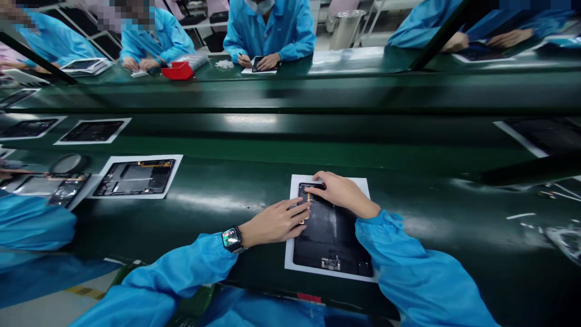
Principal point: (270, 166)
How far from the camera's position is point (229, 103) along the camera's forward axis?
748mm

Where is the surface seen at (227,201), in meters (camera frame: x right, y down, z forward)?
(-0.118, 0.130, 0.390)

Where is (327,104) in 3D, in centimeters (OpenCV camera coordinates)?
(26.9, -38.4, 65.7)

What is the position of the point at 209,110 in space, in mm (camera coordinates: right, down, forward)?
(-338, -411, 788)

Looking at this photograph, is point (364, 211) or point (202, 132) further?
point (202, 132)

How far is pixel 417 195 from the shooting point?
35.2cm

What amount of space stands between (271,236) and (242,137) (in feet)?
1.368

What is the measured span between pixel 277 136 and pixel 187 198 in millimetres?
393

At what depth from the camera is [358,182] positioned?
377mm

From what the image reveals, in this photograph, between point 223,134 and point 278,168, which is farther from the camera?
point 223,134

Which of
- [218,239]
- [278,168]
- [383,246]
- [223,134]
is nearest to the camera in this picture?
[383,246]

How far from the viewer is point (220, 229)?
35.5 cm

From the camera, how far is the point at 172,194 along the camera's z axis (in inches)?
16.53

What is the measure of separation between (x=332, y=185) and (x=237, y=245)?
0.247 m

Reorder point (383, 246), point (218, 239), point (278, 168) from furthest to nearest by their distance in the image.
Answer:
point (278, 168) → point (218, 239) → point (383, 246)

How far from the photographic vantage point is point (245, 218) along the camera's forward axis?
14.32 inches

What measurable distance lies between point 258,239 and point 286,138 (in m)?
0.413

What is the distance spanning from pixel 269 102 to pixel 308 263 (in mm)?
797

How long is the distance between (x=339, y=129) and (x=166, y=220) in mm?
686

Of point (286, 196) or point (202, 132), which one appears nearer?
point (286, 196)

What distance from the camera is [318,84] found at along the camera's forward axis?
65.6 centimetres

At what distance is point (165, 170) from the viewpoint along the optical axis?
0.467 meters

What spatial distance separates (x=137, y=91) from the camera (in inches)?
32.23
